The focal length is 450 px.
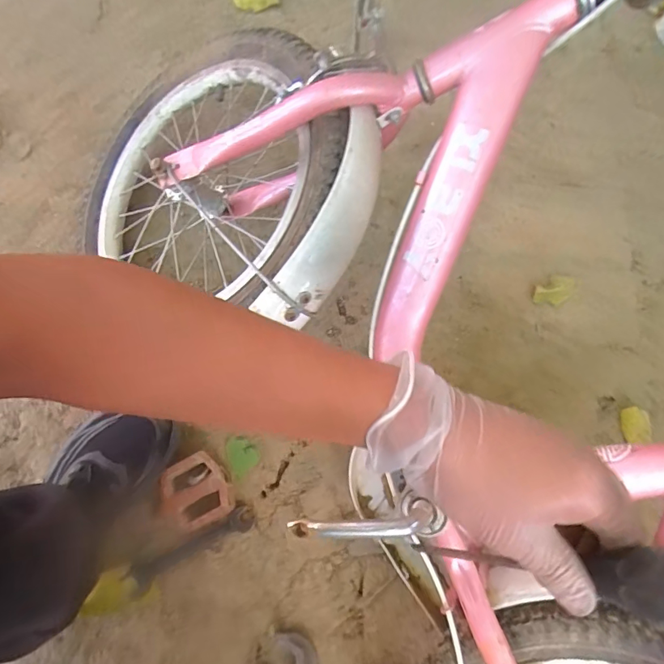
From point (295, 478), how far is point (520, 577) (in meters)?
0.257

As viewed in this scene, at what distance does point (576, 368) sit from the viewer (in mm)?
576

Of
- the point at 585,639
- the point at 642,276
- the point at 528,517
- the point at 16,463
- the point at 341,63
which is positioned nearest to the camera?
the point at 528,517

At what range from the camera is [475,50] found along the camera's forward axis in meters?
0.374

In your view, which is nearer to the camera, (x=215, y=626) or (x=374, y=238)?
(x=215, y=626)

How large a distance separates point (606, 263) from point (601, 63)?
1.120 ft

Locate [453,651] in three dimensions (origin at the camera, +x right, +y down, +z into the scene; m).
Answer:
(0.106, 0.279, 0.393)

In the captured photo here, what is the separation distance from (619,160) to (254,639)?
0.781m

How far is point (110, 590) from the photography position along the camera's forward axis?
0.503 meters

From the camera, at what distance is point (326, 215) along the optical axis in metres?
0.380

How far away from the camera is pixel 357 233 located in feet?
1.331

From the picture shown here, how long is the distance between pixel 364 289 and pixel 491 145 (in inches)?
9.76

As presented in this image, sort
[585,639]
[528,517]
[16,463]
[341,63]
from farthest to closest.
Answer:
[16,463], [341,63], [585,639], [528,517]

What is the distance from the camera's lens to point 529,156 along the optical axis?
2.161 feet

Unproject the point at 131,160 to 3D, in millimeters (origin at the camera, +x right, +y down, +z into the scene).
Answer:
(-262, -224, 588)

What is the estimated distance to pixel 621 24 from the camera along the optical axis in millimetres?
711

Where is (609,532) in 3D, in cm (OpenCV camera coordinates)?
(13.0, 9.4, 21.0)

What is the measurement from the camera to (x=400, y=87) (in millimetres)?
400

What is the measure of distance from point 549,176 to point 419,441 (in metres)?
0.585

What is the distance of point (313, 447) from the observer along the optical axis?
53.9 centimetres

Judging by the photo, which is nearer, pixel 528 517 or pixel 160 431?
pixel 528 517

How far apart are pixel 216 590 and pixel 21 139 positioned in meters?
0.685

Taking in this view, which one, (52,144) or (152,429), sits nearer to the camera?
(152,429)
